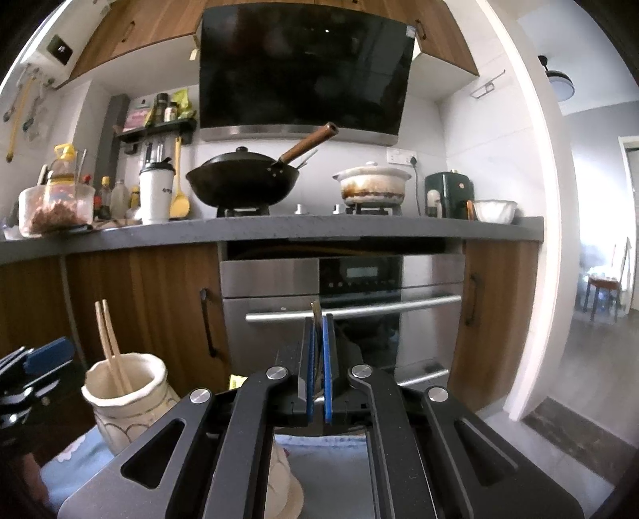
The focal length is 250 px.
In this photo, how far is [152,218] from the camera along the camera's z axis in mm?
428

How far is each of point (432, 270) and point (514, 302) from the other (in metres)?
0.419

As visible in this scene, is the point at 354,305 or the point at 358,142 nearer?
the point at 354,305

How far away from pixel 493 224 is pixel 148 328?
0.917 meters

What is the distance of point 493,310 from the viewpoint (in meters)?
0.618

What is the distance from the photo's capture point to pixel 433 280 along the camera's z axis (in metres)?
0.558

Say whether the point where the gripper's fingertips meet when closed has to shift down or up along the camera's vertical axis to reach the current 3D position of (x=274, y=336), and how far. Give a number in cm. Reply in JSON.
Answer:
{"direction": "down", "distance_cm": 11.8}

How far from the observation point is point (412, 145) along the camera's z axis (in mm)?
1108

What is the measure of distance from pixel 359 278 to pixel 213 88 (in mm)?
939

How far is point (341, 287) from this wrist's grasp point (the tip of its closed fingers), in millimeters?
392

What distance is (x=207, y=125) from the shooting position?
854mm

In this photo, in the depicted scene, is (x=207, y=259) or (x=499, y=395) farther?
(x=499, y=395)

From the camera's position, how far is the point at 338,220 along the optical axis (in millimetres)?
472

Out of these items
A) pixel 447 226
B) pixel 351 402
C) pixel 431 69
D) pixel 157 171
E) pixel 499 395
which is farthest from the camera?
pixel 431 69

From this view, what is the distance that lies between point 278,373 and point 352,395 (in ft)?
0.086

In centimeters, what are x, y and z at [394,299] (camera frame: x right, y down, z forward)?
(17.2, 8.2, 54.4)

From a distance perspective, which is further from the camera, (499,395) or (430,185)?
(430,185)

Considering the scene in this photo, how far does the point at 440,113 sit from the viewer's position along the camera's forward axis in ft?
3.628

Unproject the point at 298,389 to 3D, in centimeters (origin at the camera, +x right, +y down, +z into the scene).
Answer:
(-0.7, 4.3, 7.6)

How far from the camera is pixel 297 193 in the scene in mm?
1049

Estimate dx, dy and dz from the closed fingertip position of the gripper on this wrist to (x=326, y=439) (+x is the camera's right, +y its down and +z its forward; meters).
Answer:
(0.007, 0.179, 0.117)

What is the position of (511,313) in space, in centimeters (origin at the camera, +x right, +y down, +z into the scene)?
(65.3, 17.1, 64.2)

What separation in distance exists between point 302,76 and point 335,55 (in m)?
0.168

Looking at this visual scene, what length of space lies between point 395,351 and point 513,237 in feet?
1.662

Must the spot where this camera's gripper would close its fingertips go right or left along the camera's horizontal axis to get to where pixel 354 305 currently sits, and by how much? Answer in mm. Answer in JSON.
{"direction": "right", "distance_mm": 73}

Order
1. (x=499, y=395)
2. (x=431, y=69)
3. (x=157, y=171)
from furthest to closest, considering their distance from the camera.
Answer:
1. (x=431, y=69)
2. (x=499, y=395)
3. (x=157, y=171)

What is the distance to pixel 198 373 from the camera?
18.68 inches
